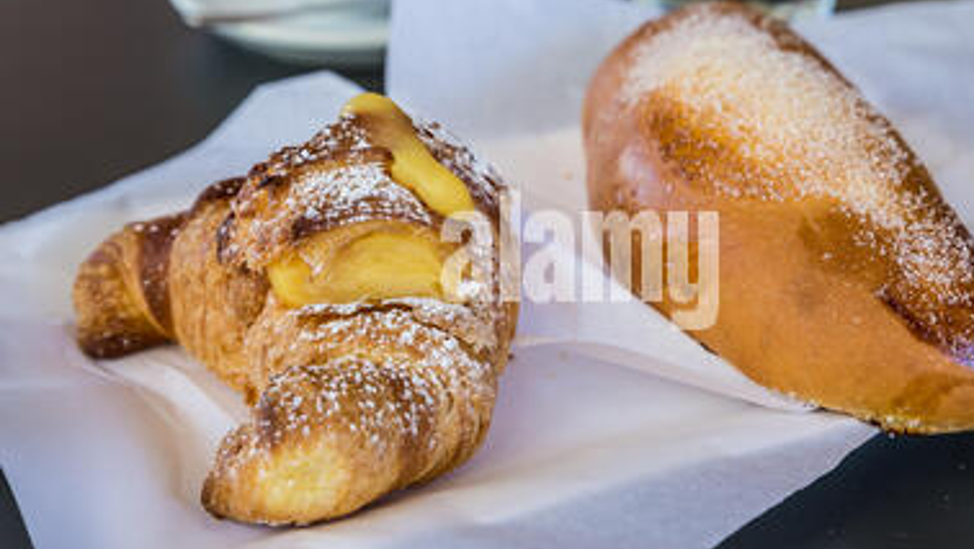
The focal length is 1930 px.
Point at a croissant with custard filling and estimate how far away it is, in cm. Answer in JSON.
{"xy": [323, 313], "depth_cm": 44.8}
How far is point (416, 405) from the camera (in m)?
0.433
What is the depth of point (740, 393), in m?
0.481
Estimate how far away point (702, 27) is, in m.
0.555
